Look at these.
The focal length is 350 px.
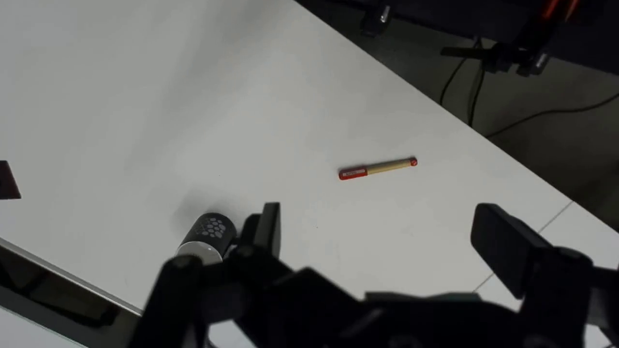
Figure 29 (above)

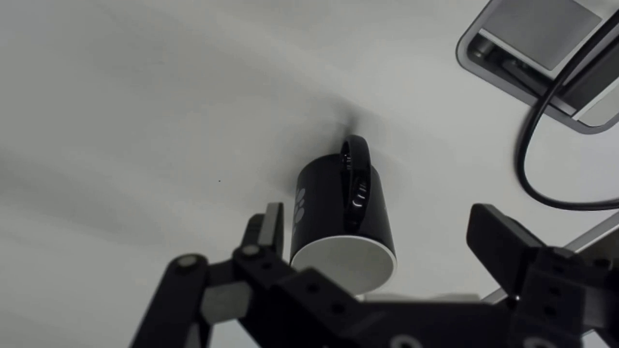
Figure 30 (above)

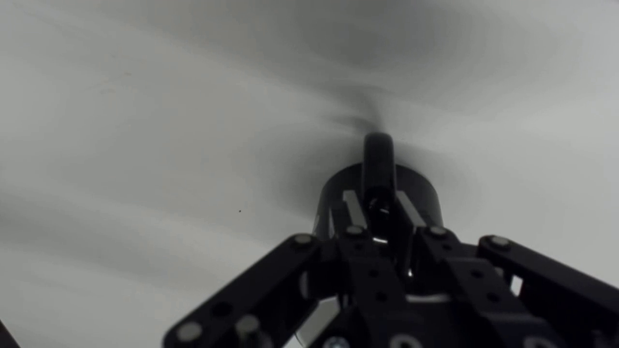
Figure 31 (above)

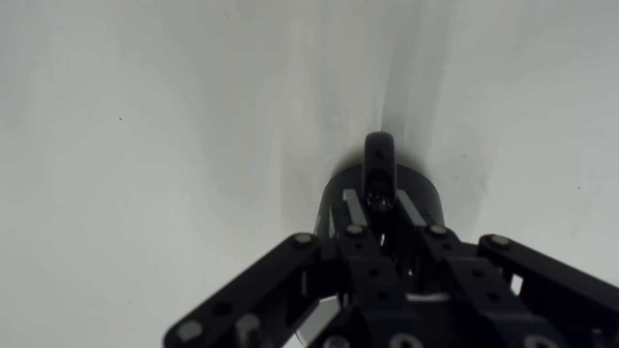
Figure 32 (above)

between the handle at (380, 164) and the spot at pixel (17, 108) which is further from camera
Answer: The spot at pixel (17, 108).
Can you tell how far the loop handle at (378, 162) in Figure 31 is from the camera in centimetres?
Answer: About 18.0 cm.
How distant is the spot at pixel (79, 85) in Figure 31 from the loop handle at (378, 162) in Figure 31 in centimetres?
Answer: About 19.4 cm.
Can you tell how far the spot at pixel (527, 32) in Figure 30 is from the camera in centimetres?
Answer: About 26.0 cm.
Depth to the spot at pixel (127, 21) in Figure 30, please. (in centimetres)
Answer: About 26.0 cm.
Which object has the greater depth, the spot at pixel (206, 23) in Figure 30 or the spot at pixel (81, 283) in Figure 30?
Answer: The spot at pixel (81, 283) in Figure 30.
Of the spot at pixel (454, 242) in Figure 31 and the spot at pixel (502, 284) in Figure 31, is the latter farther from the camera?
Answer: No.
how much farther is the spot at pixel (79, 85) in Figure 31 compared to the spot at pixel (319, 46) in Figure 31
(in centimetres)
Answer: About 3.5 cm.
